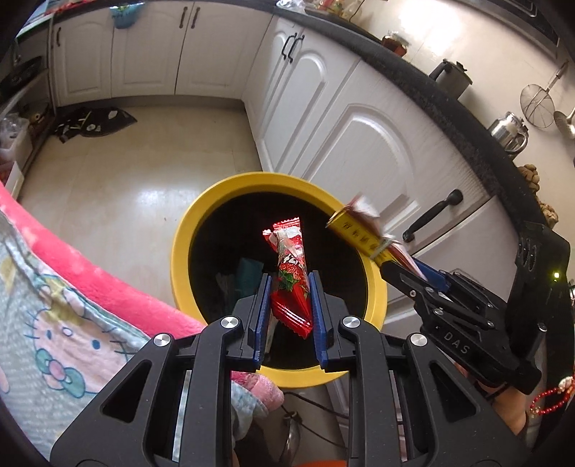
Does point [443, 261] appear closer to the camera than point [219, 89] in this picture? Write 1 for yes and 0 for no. 1
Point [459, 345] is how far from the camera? 8.5 cm
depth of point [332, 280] 34.9 cm
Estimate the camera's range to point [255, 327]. 7.8 cm
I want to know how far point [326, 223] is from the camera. 33.7 cm
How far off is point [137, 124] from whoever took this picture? 89.9 cm
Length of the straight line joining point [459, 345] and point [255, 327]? 11.5 cm
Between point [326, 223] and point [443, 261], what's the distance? 19.2 cm
